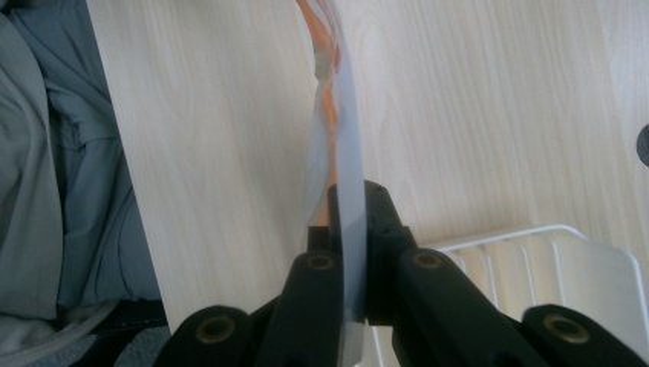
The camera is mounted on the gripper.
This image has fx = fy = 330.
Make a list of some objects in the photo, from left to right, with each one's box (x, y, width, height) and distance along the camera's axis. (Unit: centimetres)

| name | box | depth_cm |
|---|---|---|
| gray fabric clothing | [0, 14, 63, 304] | 34.0 |
| gray fabric clothing | [11, 0, 148, 307] | 38.6 |
| white plastic basket | [361, 225, 288, 142] | 27.5 |

